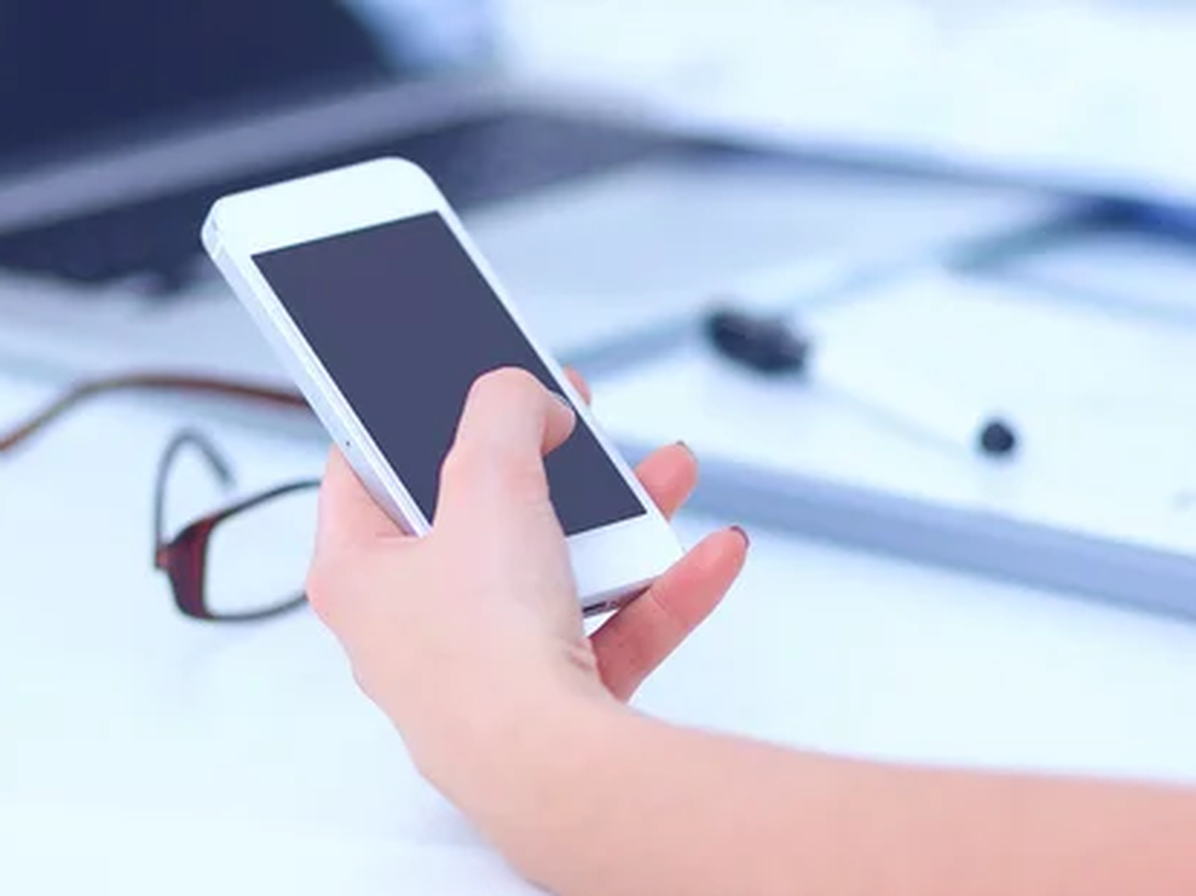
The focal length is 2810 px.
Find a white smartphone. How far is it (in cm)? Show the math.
Position in the image: (417, 351)
Edge pixels: (238, 195), (648, 582)
Apparent span = √((648 − 238)² + (582 − 195)²) = 564 px
Physical span ≈ 14.1 cm
Distance = focal length × physical span ÷ apparent span = 2810 × 14.1 ÷ 564 = 70.2 cm
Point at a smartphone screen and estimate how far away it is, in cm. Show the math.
Position in the image: (426, 354)
Edge pixels: (301, 244), (608, 524)
Apparent span = √((608 − 301)² + (524 − 244)²) = 416 px
Physical span ≈ 10.4 cm
Distance = focal length × physical span ÷ apparent span = 2810 × 10.4 ÷ 416 = 70.2 cm
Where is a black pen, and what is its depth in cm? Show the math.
Position in the image: (856, 382)
Edge pixels: (706, 322), (1018, 446)
Apparent span = √((1018 − 706)² + (446 − 322)²) = 336 px
Physical span ≈ 9.9 cm
Distance = focal length × physical span ÷ apparent span = 2810 × 9.9 ÷ 336 = 82.8 cm
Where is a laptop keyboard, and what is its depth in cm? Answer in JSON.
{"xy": [177, 215], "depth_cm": 102.5}
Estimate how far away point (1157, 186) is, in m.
1.001
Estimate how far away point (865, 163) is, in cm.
109.1
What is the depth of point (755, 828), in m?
0.597
